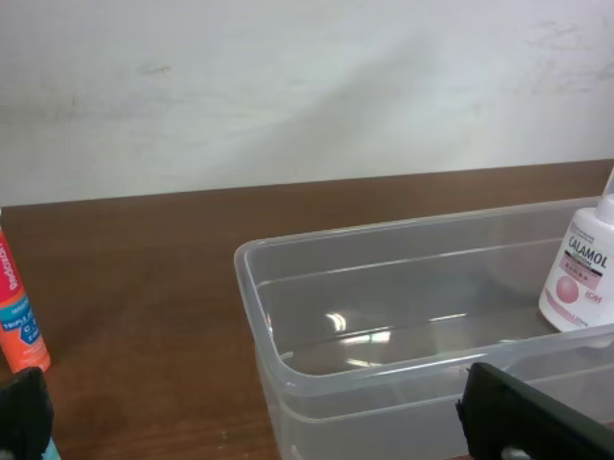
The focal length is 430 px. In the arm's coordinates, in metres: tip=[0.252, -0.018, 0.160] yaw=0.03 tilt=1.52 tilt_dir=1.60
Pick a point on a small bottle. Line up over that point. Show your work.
Small bottle: pixel (610, 249)
Where the gripper would land: below the image
Gap right in the image ~ 0.249 m
Gap up in the image ~ 0.194 m
Image right, in the arm's axes = (cos(yaw), sin(yaw)) = (cos(0.03), sin(0.03)) = (1.000, 0.030)
Image up, in the arm's axes = (-sin(yaw), cos(yaw)) = (-0.030, 1.000)
Move = gap right * image right + gap up * image up = 0.249 * (1.000, 0.030) + 0.194 * (-0.030, 1.000) = (0.243, 0.201) m
New position = tip + move = (0.252, -0.018) + (0.243, 0.201) = (0.495, 0.183) m
Distance to move = sqrt(0.243**2 + 0.201**2) = 0.315 m
Lined up already (within 0.02 m)? 0.315 >= 0.02, so no
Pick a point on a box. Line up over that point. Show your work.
Box: pixel (388, 302)
Where the gripper would land: below the image
Gap right in the image ~ 0.100 m
Gap up in the image ~ 0.209 m
Image right, in the arm's axes = (cos(yaw), sin(yaw)) = (cos(0.03), sin(0.03)) = (1.000, 0.030)
Image up, in the arm's axes = (-sin(yaw), cos(yaw)) = (-0.030, 1.000)
Move = gap right * image right + gap up * image up = 0.100 * (1.000, 0.030) + 0.209 * (-0.030, 1.000) = (0.094, 0.212) m
New position = tip + move = (0.252, -0.018) + (0.094, 0.212) = (0.346, 0.194) m
Distance to move = sqrt(0.094**2 + 0.212**2) = 0.232 m
Lined up already (within 0.02 m)? 0.232 >= 0.02, so no
